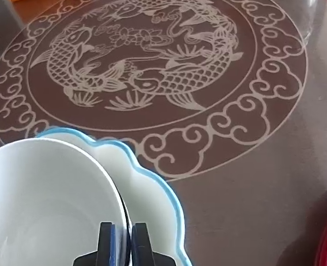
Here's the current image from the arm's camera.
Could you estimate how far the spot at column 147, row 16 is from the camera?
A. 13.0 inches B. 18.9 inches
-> A
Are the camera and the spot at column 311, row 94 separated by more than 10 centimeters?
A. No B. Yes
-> B
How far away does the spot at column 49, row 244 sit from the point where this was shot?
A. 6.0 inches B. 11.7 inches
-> A
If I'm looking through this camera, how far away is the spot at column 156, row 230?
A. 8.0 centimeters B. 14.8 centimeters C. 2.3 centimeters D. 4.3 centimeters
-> B
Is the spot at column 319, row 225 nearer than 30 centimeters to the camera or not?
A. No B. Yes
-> B
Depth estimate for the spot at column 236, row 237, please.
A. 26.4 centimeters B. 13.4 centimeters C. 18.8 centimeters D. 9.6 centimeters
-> C
